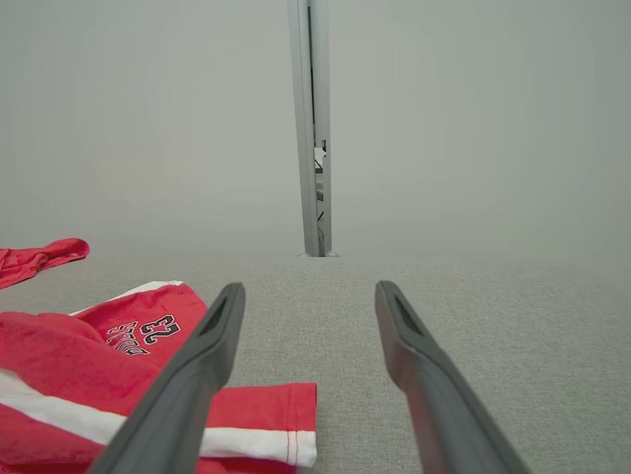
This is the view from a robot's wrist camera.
**Depth of the spot at pixel x=492, y=43 from the viewer, in cm?**
58.2 centimeters

**Depth of the spot at pixel x=628, y=80 from the viewer, in cm?**
57.5 centimeters

**Depth of the spot at pixel x=520, y=243 from the viewer, in cm?**
72.4 centimeters

**Depth of the spot at pixel x=459, y=320 from the viewer, in cm?**
31.9 centimeters

